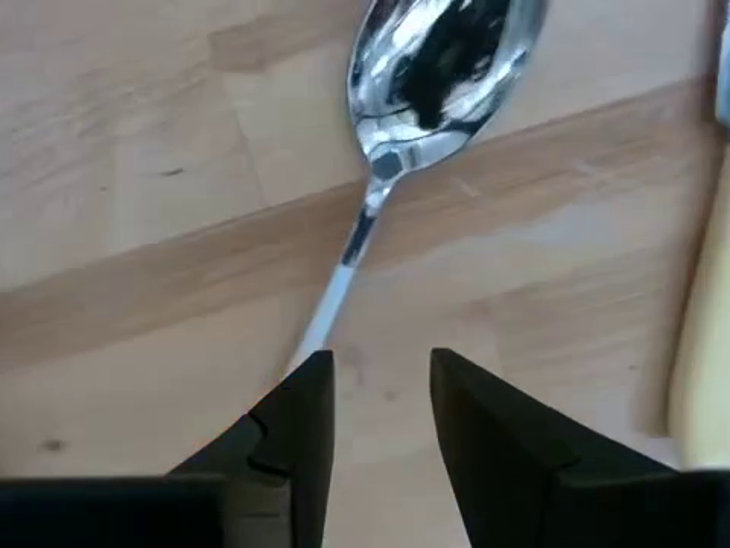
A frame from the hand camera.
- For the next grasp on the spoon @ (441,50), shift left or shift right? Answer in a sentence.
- From the hand's current position, the spoon @ (441,50) is to the right.
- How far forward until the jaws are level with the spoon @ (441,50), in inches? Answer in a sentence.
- The approach depth from the fingertips to the spoon @ (441,50) is about 1.8in.
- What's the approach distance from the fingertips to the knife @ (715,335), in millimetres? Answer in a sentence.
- Counting only the direction the gripper points, the knife @ (715,335) is ahead of the jaw tips by 43mm.
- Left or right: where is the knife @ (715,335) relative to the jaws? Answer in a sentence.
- From the hand's current position, the knife @ (715,335) is to the right.
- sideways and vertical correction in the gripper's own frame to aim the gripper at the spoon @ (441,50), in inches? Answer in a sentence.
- Aligning the claw with the spoon @ (441,50) in the gripper frame takes 0.7in to the right and 2.7in up.
